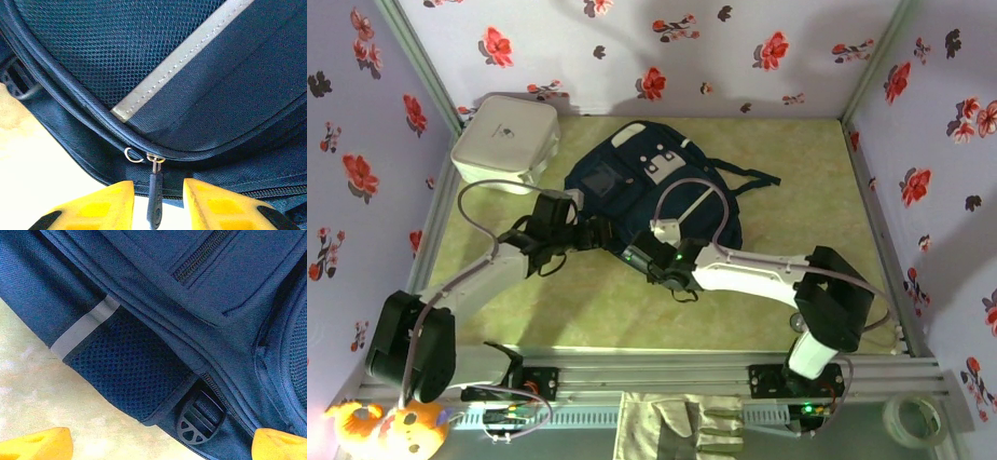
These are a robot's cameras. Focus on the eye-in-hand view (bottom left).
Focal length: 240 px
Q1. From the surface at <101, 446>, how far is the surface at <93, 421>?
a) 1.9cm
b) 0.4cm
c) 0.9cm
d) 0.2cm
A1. a

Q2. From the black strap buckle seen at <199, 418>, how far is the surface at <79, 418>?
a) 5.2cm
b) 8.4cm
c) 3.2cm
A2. b

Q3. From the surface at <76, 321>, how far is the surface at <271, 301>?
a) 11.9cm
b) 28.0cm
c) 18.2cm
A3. a

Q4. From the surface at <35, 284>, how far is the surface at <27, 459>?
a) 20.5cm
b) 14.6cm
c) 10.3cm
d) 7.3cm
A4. c

